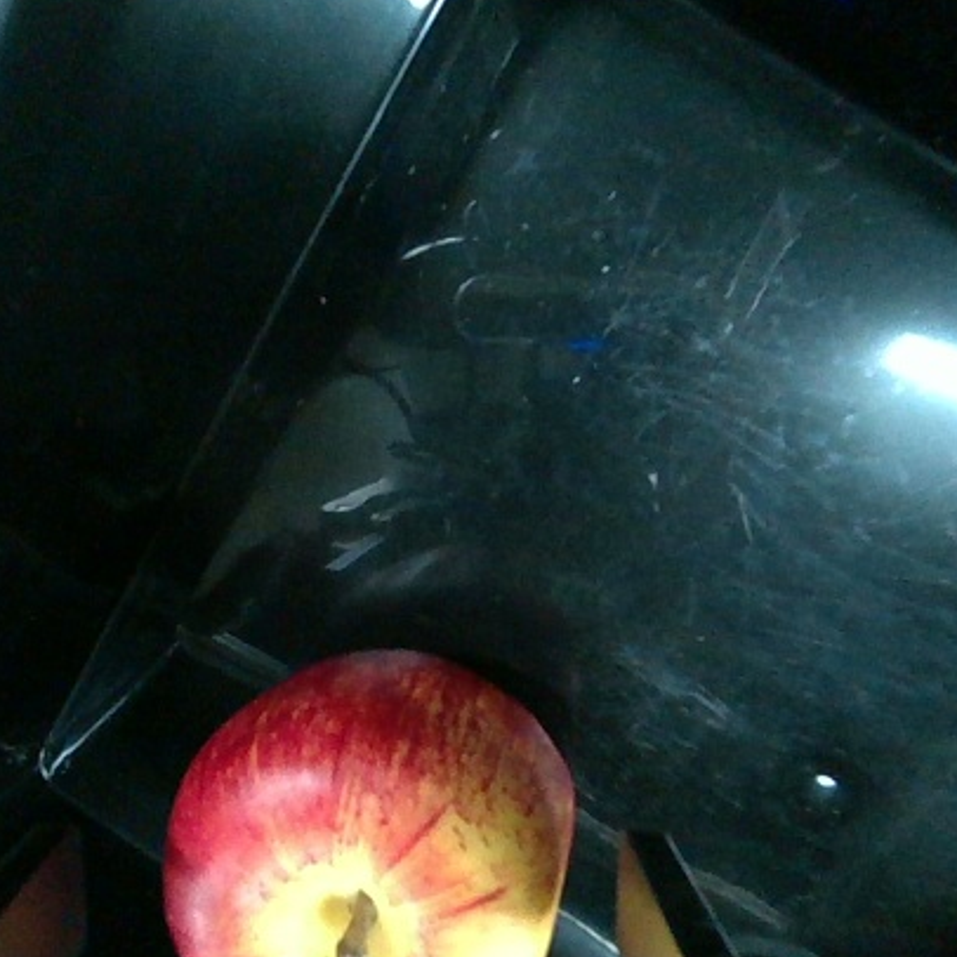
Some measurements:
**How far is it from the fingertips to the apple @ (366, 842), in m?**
The separation between the fingertips and the apple @ (366, 842) measures 0.029 m.

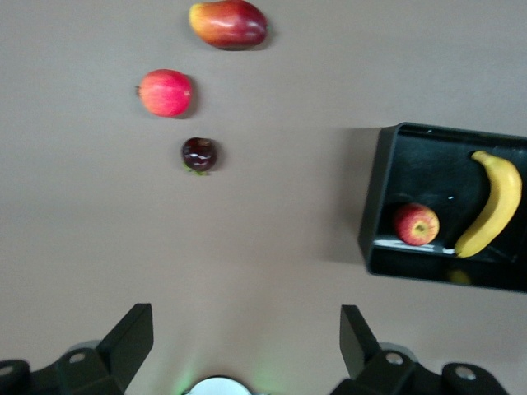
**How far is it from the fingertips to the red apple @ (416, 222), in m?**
The separation between the fingertips and the red apple @ (416, 222) measures 0.443 m.

